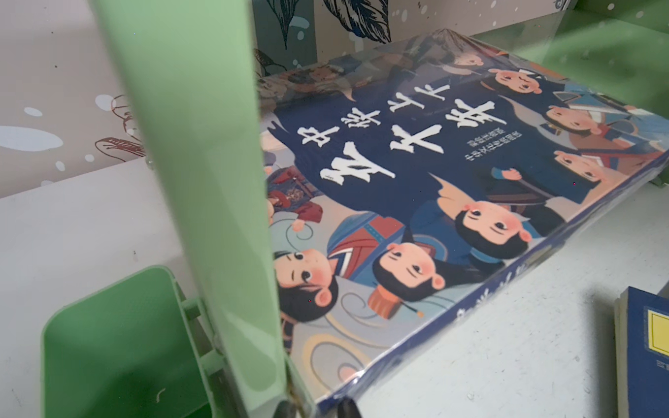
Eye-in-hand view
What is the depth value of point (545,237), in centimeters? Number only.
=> 13.0
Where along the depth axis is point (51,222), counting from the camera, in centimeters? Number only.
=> 32.4
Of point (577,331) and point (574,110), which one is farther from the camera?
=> point (577,331)
